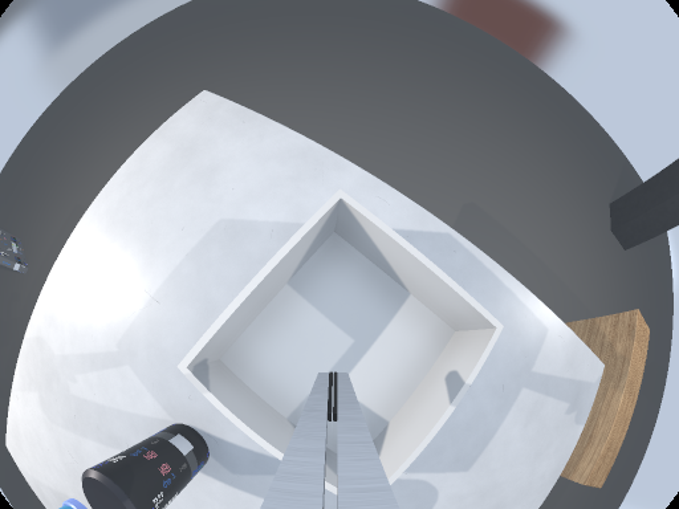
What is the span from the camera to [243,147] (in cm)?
28.2

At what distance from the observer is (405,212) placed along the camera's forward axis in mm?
274

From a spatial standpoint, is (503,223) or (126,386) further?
(503,223)

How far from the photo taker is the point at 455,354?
7.97 inches

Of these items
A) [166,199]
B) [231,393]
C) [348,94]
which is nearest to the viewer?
[231,393]

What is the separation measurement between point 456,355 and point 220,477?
263 millimetres

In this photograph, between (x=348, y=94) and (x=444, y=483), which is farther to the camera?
(x=348, y=94)

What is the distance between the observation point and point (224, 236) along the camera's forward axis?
247 mm

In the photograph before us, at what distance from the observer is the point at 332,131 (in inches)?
52.87

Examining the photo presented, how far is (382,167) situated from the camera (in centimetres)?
129.6

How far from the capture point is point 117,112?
132.1 centimetres

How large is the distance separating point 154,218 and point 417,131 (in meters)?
1.531

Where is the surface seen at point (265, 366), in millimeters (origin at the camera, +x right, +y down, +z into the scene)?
(-67, 101, 212)

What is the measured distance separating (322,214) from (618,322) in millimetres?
1572

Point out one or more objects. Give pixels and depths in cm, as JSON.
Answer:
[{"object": "can", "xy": [157, 460], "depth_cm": 10.9}, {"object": "bin", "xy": [350, 328], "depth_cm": 23.0}]

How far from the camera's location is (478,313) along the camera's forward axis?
0.178 meters

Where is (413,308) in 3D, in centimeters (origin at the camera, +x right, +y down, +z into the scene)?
(7.2, 5.2, 24.0)

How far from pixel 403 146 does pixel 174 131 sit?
131.1cm
